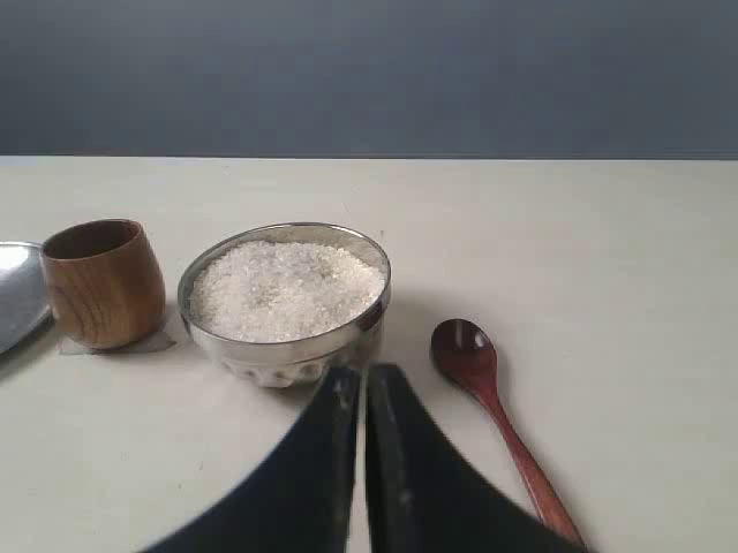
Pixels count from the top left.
Query: If things can only be pushed rightward in the camera's view, which of the cup located at [104, 279] or the spoon located at [465, 356] should be pushed to widen the gap between them?
Result: The spoon.
Query: If the spoon located at [465, 356] tows the cup located at [104, 279] behind it, which way is the pair heading in the image, left or right?
Result: Right.
